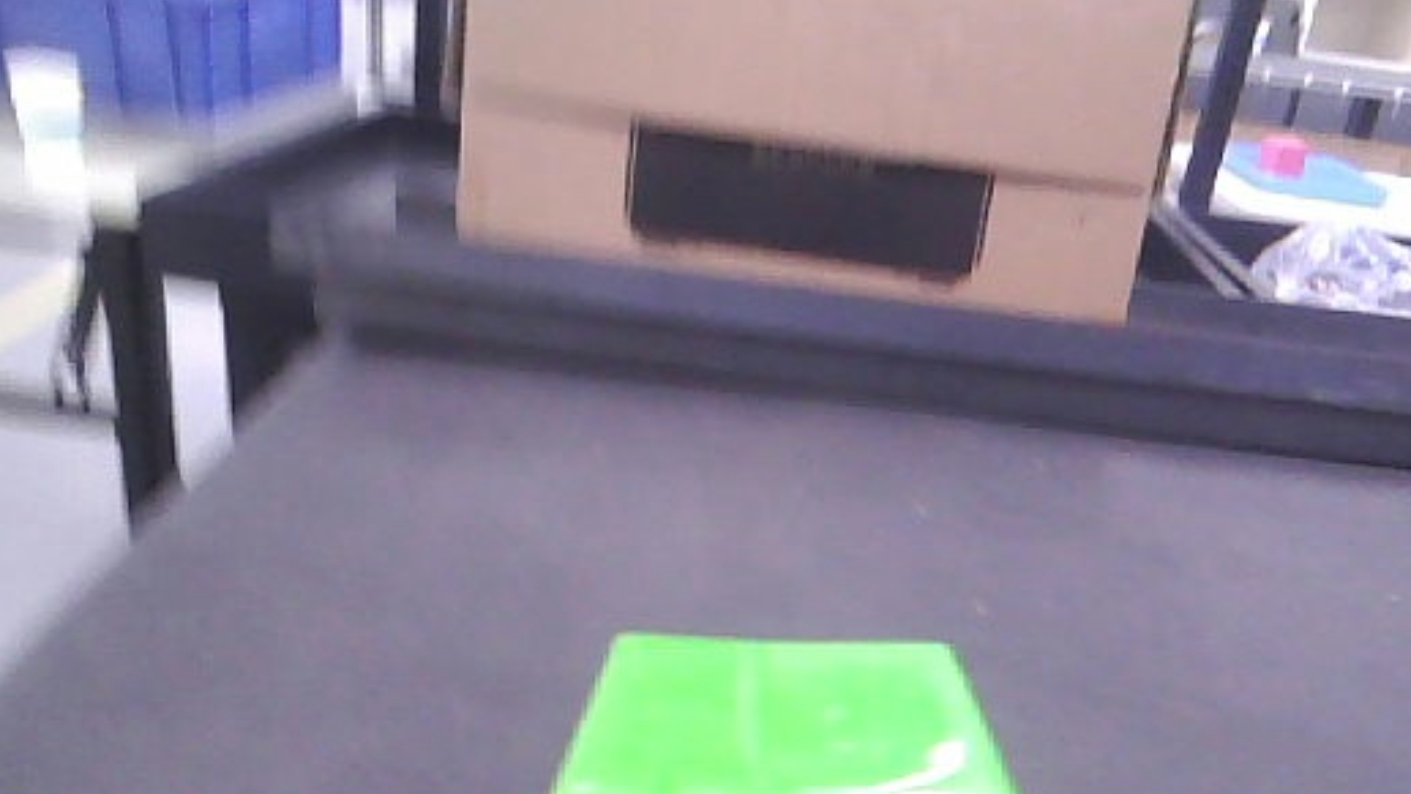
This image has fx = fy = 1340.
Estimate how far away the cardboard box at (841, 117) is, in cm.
86.1
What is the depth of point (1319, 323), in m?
1.115
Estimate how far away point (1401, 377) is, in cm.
90.7
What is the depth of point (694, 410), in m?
0.876
